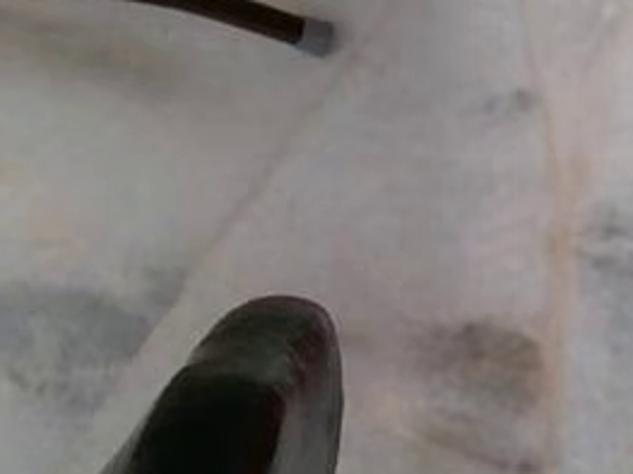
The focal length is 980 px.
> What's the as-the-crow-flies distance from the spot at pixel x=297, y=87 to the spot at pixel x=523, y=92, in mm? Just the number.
165
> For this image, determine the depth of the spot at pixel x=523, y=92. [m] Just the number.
0.696
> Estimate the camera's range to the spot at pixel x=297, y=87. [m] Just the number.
0.717
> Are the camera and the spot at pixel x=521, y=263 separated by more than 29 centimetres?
yep
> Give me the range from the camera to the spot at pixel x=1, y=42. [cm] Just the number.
75.4
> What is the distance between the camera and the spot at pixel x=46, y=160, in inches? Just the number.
28.6
